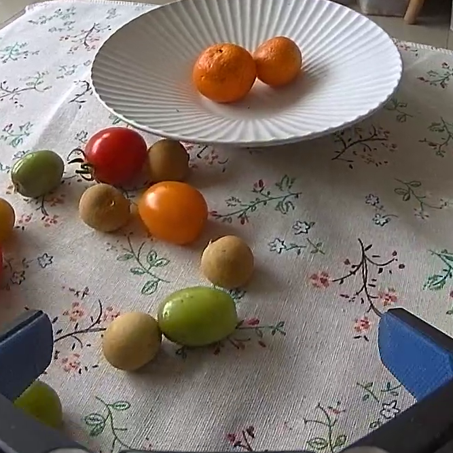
Operator: From this photo, how wide is the tan longan in inches? Reply in plain English.
Robot: About 1.0 in, judging by the image.
Operator: how far apart the green fruit @ (197, 316) and the tan longan @ (132, 341)
Report lengths in inches. Reply in plain English.
Robot: They're about 1.2 in apart.
Operator: What's the range from the camera to the green fruit in inches? Reply in plain English.
Robot: The camera is 8.4 in from the green fruit.
